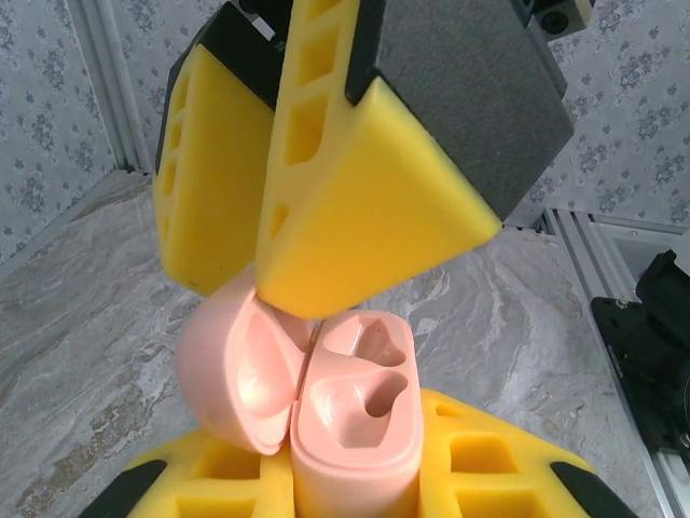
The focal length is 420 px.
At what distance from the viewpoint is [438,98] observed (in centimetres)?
6.0

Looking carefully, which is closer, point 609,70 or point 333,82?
point 333,82

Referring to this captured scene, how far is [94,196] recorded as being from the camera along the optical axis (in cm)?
65.4

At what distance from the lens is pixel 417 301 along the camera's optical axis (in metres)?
0.522

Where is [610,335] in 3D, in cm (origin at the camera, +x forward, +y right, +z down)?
(49.4, 30.7, 8.9)

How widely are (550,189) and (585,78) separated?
0.577ft

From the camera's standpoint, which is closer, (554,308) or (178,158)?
(178,158)

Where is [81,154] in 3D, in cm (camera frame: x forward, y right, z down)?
(65.2, -41.8, -16.3)

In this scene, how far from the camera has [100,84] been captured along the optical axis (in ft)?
2.156

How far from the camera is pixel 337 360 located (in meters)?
0.078

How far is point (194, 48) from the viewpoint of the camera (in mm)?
111

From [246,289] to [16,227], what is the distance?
64.2 cm

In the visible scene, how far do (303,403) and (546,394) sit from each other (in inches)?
17.28

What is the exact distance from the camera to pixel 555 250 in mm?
623

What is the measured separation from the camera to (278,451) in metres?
0.065

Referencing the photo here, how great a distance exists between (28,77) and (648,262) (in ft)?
2.942

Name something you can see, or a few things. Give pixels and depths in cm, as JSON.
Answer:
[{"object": "charging case", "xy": [350, 421], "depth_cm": 7.0}, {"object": "lid", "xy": [243, 372], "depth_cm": 6.2}]

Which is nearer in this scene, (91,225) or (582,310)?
(582,310)
